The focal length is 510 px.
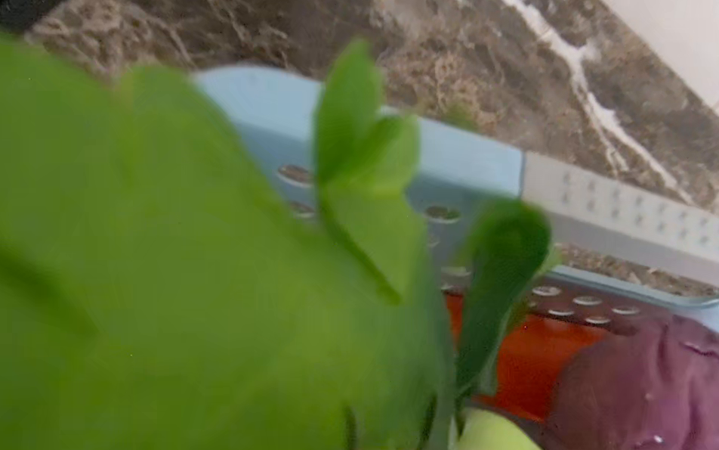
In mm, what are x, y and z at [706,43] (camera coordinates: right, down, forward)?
(168, -84, 223)

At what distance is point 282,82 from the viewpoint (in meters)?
0.10

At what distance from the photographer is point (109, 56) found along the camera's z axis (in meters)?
0.18

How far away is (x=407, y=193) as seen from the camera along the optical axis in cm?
10.4

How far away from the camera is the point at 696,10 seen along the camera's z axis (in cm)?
21.7

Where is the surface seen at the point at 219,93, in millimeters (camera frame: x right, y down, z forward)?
(-21, -19, 93)

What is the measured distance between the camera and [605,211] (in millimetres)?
101

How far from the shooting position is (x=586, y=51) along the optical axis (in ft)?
0.72

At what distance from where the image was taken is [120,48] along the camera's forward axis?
184 millimetres

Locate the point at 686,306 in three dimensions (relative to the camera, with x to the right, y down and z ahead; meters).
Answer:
(0.095, 0.022, 0.128)

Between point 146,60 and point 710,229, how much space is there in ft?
0.56

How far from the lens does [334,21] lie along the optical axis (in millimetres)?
200

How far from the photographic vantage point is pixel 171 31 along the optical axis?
0.19m
